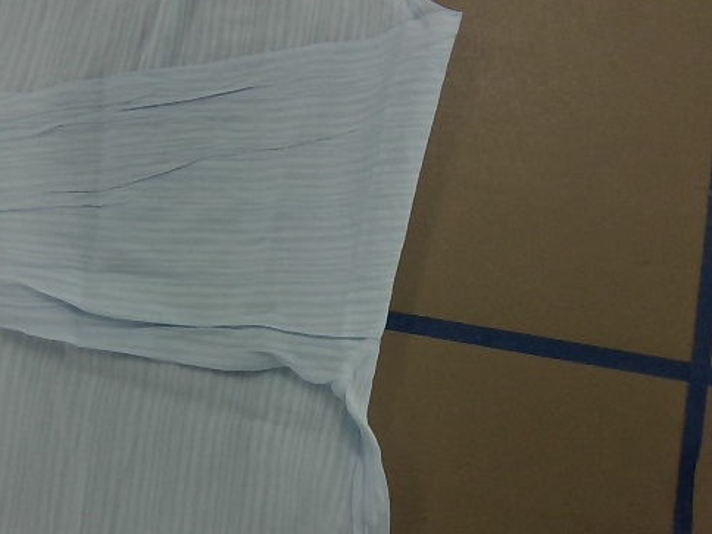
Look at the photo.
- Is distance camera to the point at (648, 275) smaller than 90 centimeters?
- yes
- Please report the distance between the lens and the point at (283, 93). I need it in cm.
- That's 35.5 centimeters.
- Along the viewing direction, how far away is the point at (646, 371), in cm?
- About 35.2 centimeters.
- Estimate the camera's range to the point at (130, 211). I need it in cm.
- Maybe 34.2 centimeters.
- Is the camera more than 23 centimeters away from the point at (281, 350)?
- yes
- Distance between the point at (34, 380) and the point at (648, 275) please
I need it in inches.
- Looks like 12.3 inches.
